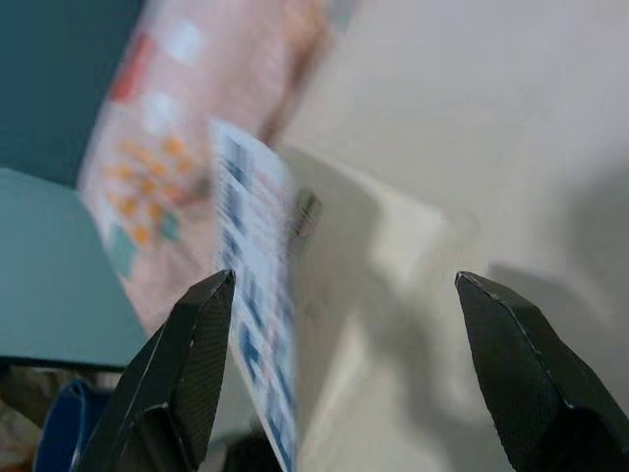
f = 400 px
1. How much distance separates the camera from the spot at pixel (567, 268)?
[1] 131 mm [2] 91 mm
1
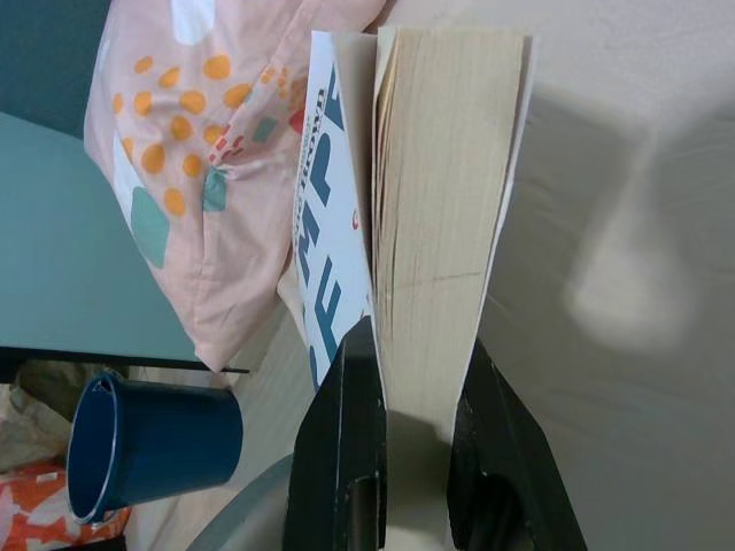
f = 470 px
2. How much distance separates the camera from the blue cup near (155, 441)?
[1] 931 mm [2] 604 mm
1
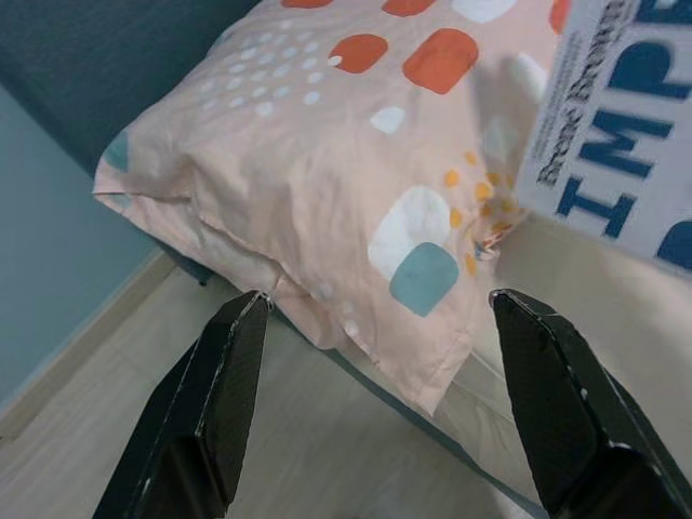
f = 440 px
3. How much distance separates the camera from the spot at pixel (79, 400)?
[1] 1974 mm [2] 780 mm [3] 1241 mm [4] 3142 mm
2
